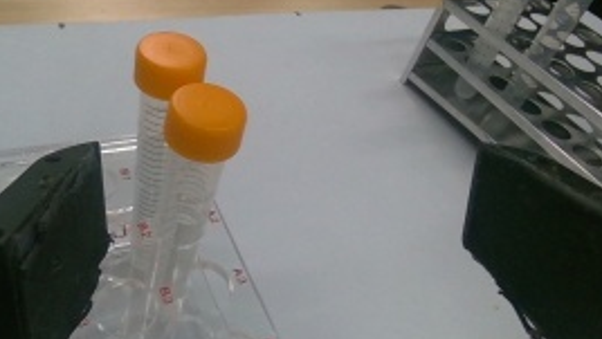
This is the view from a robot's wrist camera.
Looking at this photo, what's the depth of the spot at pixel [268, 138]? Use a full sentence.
In camera coordinates, the spot at pixel [268, 138] has a depth of 31 cm.
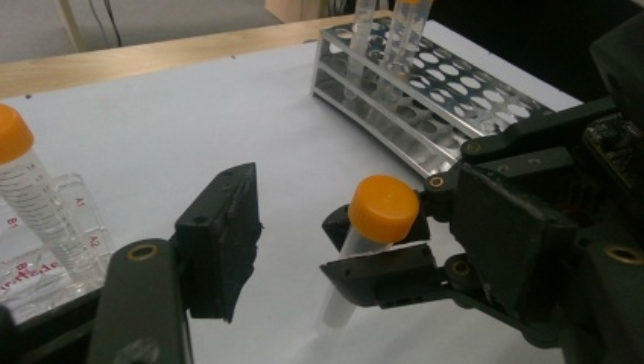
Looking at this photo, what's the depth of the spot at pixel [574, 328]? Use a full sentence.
In camera coordinates, the spot at pixel [574, 328] has a depth of 6 cm.
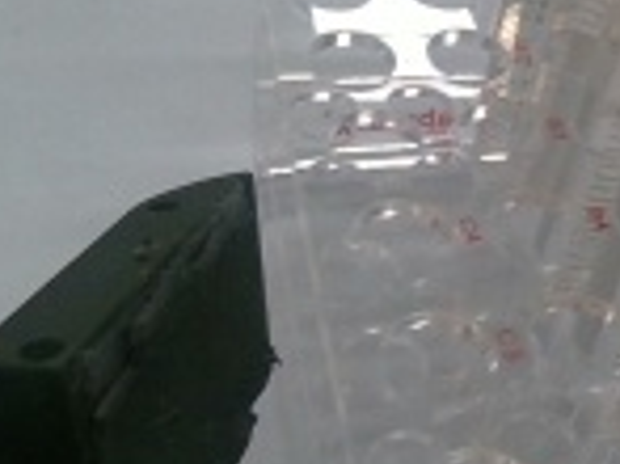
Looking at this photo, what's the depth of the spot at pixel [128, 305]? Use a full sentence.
In camera coordinates, the spot at pixel [128, 305] has a depth of 8 cm.
